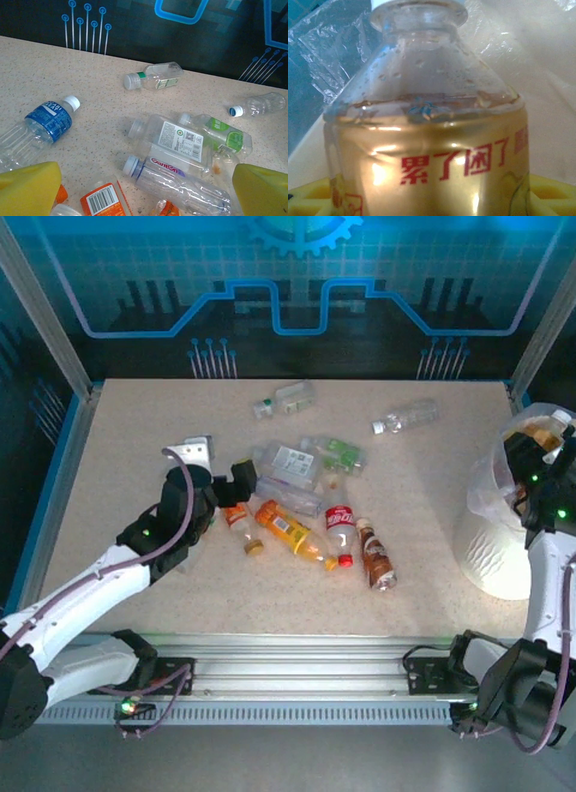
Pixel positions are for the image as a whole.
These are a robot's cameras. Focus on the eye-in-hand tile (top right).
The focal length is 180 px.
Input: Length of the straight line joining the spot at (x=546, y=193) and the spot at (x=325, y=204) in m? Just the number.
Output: 0.081
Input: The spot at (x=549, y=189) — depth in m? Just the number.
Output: 0.068
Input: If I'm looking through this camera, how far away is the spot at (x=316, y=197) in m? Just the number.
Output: 0.066
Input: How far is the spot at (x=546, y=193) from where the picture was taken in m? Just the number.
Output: 0.068
